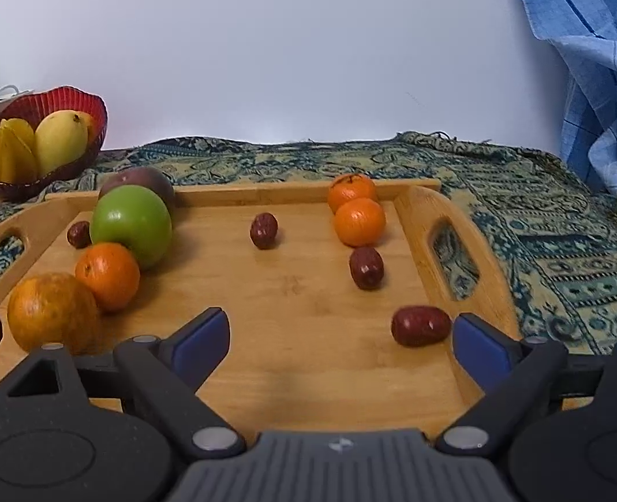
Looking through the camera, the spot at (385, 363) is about 21 cm away.
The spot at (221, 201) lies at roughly 37 cm from the camera.
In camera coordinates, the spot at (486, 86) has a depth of 65 cm.
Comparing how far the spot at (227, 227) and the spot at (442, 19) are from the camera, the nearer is the spot at (227, 227).
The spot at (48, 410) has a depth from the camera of 6 cm.
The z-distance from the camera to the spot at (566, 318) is 23 cm.
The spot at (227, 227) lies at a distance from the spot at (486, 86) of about 54 cm.
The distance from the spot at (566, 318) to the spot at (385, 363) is 12 cm.
